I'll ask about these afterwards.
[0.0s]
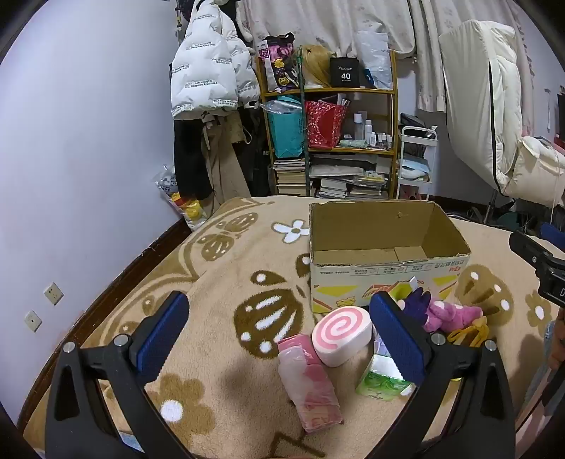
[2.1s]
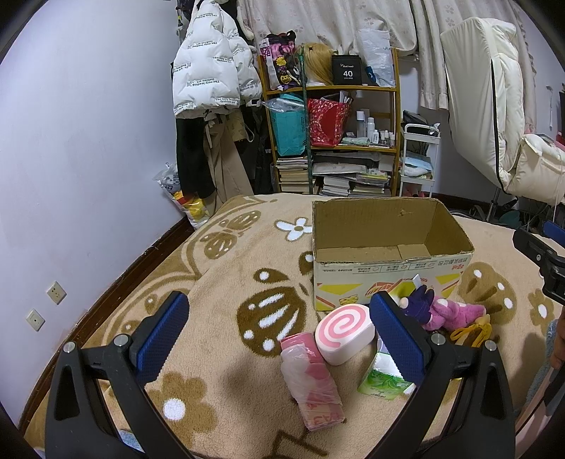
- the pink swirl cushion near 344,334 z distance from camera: 8.9 in
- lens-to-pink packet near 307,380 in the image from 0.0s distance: 8.3 in
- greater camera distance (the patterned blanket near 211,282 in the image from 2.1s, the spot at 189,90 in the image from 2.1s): the spot at 189,90 in the image from 2.1s
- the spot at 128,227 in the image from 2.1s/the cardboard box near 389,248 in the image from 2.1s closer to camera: the cardboard box near 389,248 in the image from 2.1s
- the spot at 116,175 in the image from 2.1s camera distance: 33.8 in
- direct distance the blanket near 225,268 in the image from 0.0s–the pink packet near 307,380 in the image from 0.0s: 10.1 in
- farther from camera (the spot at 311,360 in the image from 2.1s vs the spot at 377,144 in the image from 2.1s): the spot at 377,144 in the image from 2.1s
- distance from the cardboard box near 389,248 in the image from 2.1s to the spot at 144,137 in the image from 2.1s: 48.7 in
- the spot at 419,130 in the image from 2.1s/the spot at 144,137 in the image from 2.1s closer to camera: the spot at 419,130 in the image from 2.1s
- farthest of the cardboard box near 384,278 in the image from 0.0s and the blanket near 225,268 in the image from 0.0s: the blanket
